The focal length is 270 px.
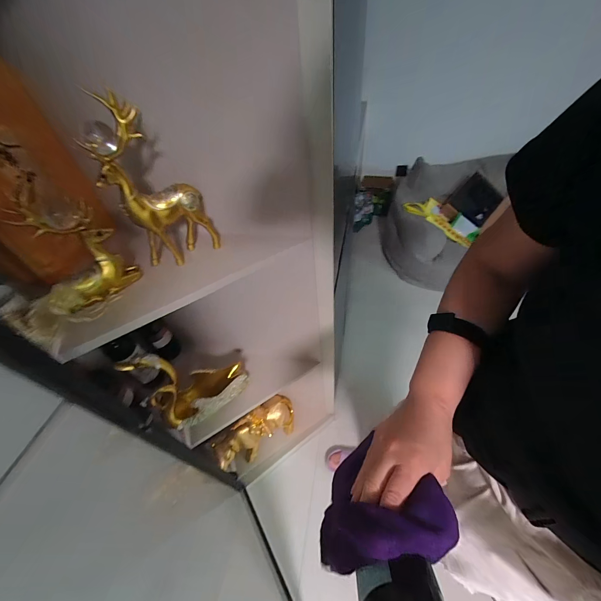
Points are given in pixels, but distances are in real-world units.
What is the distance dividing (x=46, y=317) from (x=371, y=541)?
1.585ft

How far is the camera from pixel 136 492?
3.052ft

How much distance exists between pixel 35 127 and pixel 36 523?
99.9 centimetres

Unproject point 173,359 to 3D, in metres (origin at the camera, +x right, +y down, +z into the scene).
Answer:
(-0.444, 0.207, 0.946)

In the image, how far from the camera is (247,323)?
82.8cm

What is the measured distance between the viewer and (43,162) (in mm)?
479

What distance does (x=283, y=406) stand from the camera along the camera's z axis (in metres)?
1.073

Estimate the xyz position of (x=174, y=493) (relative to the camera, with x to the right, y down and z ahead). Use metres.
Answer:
(-0.469, 0.720, 1.010)

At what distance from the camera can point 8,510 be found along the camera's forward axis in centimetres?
71.9

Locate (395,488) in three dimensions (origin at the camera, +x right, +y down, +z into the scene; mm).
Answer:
(95, 187, 269)

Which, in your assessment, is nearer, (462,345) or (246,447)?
(462,345)

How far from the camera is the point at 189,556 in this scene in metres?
0.996

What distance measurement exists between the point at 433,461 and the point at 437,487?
2.6 centimetres

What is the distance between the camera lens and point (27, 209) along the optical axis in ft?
1.075

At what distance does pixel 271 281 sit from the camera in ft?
2.337

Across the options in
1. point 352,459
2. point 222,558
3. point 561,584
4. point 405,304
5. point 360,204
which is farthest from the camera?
point 360,204

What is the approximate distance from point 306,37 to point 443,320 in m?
0.378

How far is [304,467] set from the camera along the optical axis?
1.326m

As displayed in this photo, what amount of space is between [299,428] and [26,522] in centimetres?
87.4

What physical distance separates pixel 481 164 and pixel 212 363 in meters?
2.669

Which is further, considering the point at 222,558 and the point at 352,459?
the point at 222,558

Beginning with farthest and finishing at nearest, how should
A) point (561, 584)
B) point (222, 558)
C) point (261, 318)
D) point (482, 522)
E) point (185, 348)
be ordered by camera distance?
point (222, 558), point (185, 348), point (261, 318), point (482, 522), point (561, 584)

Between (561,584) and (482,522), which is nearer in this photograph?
(561,584)
